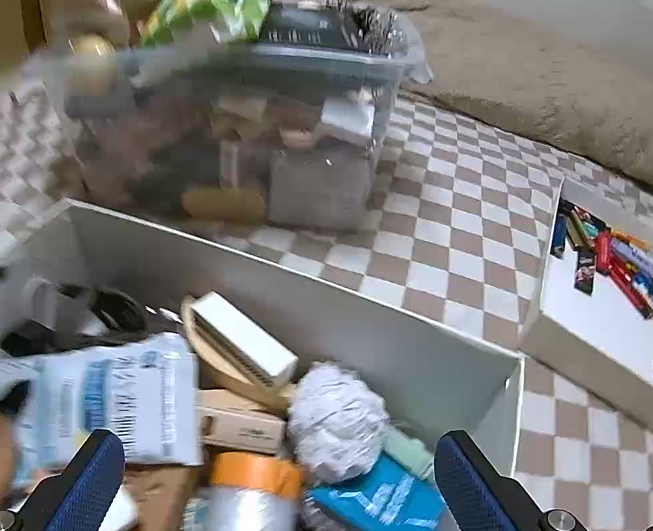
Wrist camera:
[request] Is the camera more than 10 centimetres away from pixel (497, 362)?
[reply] yes
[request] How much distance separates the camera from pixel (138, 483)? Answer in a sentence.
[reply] As far as I can tell, pixel (138, 483) is 15.7 centimetres from the camera.
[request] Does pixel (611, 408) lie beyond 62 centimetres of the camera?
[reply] no
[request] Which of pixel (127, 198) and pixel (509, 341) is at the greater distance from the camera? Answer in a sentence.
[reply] From the camera's viewpoint, the farther of pixel (127, 198) and pixel (509, 341) is pixel (127, 198).
